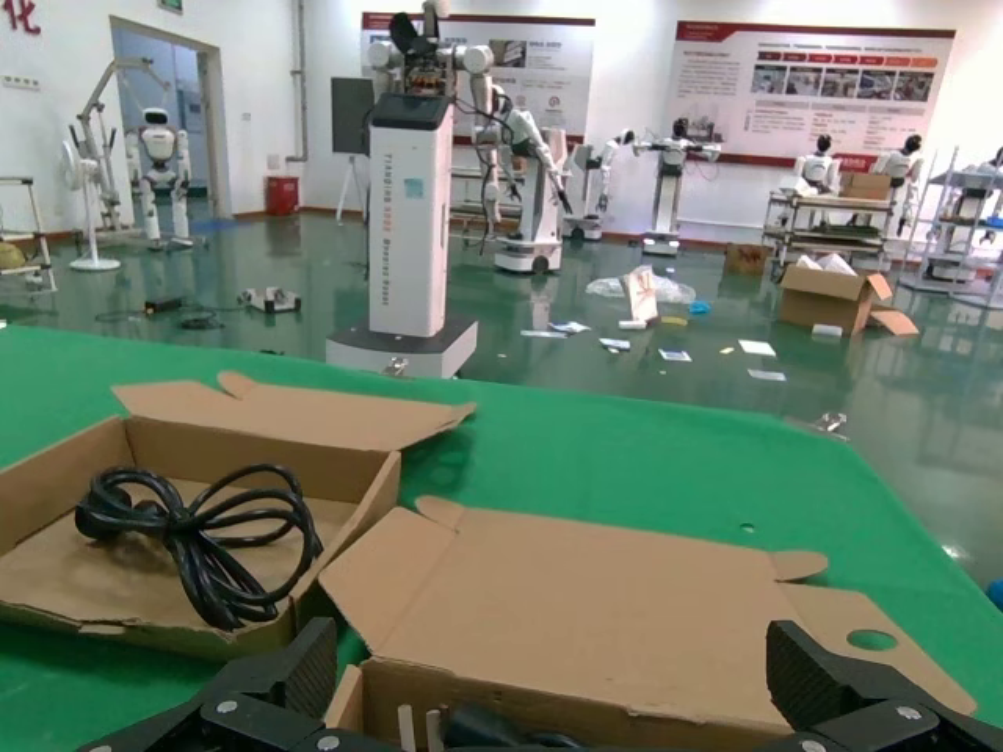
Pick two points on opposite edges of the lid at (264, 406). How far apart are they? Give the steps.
Real size ≈ 31.5 cm
Endpoints: (113, 387), (447, 430)
Apparent size = √((447 - 113)² + (430 - 387)²) = 337 px
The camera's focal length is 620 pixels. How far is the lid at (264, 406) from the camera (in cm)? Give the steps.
Depth = focal length × real size / apparent size = 620 × 31.5 / 337 = 58.0 cm
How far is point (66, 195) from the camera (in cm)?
503.5
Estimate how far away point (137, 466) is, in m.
0.530
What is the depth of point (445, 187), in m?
2.609
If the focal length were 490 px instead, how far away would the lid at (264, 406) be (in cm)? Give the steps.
Depth = focal length × real size / apparent size = 490 × 31.5 / 337 = 45.8 cm
